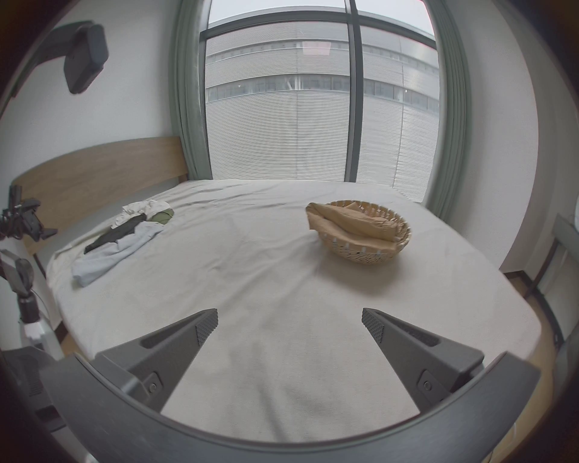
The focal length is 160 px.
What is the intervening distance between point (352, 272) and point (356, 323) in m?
0.128

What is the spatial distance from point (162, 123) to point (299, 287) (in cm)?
179.0

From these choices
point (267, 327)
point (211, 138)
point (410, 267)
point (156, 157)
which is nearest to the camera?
point (267, 327)

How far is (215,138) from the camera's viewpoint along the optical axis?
52.77 inches

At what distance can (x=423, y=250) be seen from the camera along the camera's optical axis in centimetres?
40.7

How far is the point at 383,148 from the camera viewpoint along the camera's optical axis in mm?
1126

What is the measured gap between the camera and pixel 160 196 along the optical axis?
3.081 feet

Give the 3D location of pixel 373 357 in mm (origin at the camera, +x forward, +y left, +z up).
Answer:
(180, -129, -192)

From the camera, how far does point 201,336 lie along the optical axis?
7.0 cm

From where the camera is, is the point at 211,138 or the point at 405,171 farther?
the point at 211,138

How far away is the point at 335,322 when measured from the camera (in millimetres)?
238

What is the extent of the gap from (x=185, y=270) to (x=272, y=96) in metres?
1.517

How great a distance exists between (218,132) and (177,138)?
41.2 cm

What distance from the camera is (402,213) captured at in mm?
671

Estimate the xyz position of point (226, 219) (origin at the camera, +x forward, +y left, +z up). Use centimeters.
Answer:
(60.1, 25.0, 4.9)

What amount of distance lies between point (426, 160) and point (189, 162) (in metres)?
2.267

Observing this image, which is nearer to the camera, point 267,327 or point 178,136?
point 267,327

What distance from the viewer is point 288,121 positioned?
48.05 inches

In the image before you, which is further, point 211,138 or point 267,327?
point 211,138

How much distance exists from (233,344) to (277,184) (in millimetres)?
1078

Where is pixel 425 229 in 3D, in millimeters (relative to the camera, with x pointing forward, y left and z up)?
(531, -583, 11)

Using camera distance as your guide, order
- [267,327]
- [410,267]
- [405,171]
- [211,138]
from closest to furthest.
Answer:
[267,327] < [410,267] < [405,171] < [211,138]

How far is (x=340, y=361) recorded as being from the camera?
7.18 inches
